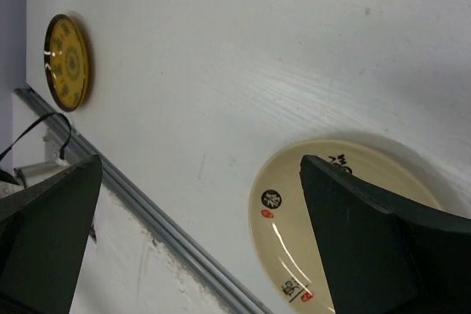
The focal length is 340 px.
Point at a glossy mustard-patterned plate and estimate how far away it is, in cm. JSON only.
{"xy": [66, 53], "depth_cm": 52.7}
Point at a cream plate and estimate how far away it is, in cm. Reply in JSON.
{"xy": [281, 228], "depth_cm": 27.3}
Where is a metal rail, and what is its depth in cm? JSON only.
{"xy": [232, 293], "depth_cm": 33.3}
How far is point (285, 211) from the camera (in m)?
0.270
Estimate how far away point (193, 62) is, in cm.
33.2
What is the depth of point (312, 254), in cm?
25.8
